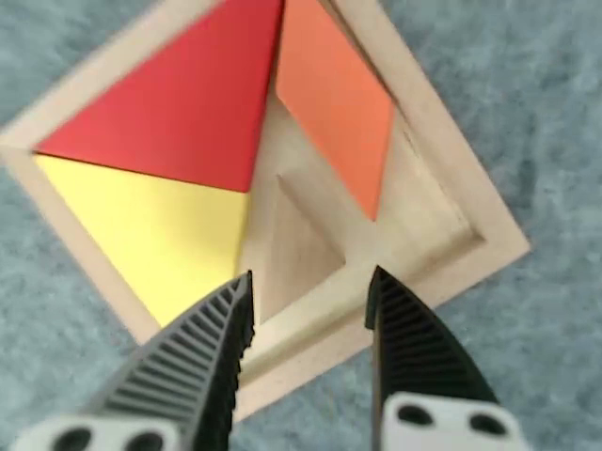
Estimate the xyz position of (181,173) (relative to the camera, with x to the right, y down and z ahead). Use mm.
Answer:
(-38, -17, 136)

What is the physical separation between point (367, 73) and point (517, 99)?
4.7 centimetres

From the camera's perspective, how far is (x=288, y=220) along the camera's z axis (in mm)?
142

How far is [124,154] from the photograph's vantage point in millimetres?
136

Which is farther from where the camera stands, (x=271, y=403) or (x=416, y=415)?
(x=271, y=403)

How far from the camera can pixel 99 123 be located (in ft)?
0.44

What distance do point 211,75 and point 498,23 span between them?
87mm

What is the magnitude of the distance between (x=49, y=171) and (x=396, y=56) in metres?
0.12

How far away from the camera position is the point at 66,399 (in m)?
0.16

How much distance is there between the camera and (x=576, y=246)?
137 mm

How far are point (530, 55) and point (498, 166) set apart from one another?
34 millimetres

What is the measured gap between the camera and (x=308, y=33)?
0.13 meters

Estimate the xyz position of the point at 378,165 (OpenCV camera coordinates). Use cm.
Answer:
(2.4, -1.9, 13.3)

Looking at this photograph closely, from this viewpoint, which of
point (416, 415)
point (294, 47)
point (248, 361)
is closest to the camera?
point (416, 415)

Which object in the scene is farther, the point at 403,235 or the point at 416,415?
the point at 403,235

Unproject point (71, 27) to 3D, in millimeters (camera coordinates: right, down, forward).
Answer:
(-76, -66, 140)

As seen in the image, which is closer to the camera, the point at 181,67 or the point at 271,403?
the point at 181,67

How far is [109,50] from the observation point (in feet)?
0.43

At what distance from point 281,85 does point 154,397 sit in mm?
93

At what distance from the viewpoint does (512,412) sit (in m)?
0.15

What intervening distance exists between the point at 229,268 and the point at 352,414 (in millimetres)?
70

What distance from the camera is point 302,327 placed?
0.15m

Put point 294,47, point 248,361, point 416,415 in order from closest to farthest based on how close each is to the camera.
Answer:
point 416,415 → point 294,47 → point 248,361
